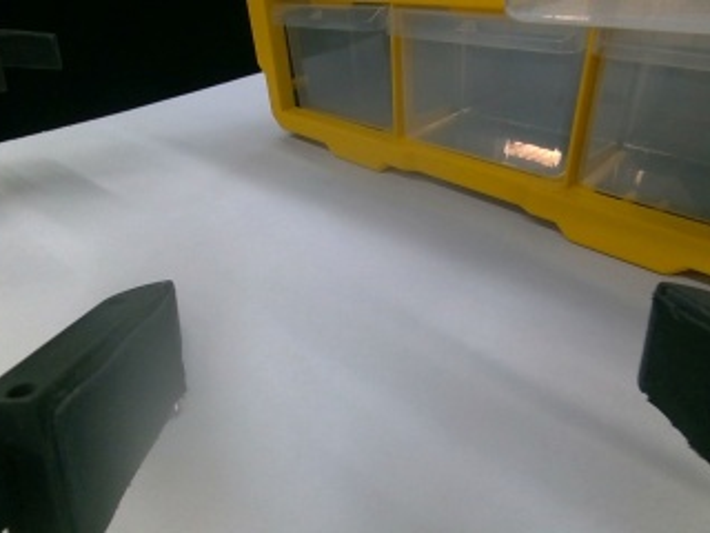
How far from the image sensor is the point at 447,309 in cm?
21.8

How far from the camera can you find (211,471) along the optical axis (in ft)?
0.533

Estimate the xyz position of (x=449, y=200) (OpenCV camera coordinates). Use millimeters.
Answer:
(59, -41, 299)

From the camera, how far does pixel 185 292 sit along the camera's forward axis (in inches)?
9.65

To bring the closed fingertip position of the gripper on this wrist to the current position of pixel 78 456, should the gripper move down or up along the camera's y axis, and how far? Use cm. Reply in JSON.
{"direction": "down", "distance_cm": 1.8}

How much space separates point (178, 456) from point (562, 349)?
5.92 inches

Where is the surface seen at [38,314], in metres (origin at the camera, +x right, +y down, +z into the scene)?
(-0.156, 0.024, 0.241)

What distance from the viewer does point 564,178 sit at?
24.8 cm

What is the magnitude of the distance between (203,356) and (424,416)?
0.320 feet

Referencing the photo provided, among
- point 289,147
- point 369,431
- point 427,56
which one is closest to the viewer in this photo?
point 369,431

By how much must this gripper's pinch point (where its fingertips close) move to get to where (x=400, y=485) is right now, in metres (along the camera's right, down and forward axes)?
(0.003, 0.063, 0.040)

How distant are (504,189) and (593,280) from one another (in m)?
0.074

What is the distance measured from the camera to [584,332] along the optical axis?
0.199m

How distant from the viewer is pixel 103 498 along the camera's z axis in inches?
2.63

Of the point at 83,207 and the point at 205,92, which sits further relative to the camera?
the point at 205,92

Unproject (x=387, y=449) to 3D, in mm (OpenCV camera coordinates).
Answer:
(11, 62, 163)

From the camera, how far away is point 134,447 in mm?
75

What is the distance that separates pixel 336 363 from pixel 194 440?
0.196ft

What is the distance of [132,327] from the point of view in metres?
0.075

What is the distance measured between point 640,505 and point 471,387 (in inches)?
2.47

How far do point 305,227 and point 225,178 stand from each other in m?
0.101

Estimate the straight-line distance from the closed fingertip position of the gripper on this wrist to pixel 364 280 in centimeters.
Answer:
12.9

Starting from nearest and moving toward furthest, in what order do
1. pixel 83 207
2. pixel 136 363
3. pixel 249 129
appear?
1. pixel 136 363
2. pixel 83 207
3. pixel 249 129

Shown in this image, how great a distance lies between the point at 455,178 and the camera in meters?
0.295

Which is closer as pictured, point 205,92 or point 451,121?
point 451,121

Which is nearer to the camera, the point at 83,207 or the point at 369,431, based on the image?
the point at 369,431

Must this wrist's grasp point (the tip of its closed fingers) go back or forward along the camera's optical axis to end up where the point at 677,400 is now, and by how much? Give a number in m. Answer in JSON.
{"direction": "back", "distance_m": 0.031}
